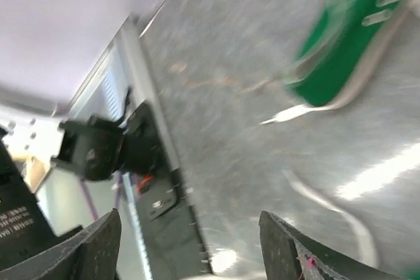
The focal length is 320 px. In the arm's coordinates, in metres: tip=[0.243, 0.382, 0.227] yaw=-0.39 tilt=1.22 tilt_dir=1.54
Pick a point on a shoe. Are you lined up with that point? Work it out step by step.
Shoe: pixel (353, 43)
Going straight down, the gripper lands at: (352, 231)
Gap right in the image ≈ 0.035 m
Gap up in the image ≈ 0.154 m
Image right, in the arm's axes = (cos(yaw), sin(yaw)) = (cos(-0.39), sin(-0.39)) = (0.925, -0.380)
Image up, in the arm's axes = (-sin(yaw), cos(yaw)) = (0.380, 0.925)
Move = gap right × image right + gap up × image up = 0.035 × (0.925, -0.380) + 0.154 × (0.380, 0.925) = (0.091, 0.129) m
Target = tip + move = (0.243, 0.382) + (0.091, 0.129) = (0.334, 0.511) m
Length of the move = √(0.091² + 0.129²) = 0.158 m
Lined up (within 0.02 m)? 0.158 ≥ 0.02, so no
